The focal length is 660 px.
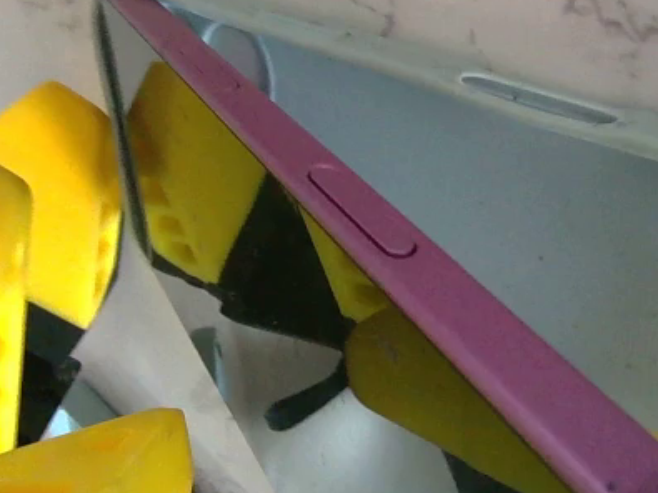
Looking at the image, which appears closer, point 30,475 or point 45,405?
point 30,475

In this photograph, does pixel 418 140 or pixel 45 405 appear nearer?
pixel 418 140

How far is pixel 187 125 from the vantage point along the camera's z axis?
0.107 metres

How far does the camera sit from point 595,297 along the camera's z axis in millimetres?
96

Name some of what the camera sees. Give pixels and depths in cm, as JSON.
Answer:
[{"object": "pale green case", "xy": [638, 240], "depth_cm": 8.8}, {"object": "phone", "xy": [505, 347], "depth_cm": 6.5}]

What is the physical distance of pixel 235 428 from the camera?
0.652 feet

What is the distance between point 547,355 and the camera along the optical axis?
0.211 ft

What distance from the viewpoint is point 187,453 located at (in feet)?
0.319

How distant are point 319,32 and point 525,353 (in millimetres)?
70

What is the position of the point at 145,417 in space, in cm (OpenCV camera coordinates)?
(-2.4, 2.2, 9.1)

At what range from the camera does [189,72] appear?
10.1 centimetres

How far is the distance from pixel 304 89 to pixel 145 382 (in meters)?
0.147

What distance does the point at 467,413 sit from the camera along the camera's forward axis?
68 mm

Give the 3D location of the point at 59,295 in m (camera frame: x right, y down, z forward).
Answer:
(-0.067, 0.012, 0.168)

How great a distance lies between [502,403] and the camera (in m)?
0.062

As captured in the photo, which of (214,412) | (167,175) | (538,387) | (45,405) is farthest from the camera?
(214,412)

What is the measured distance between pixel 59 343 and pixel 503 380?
0.472ft

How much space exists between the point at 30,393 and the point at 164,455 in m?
0.104
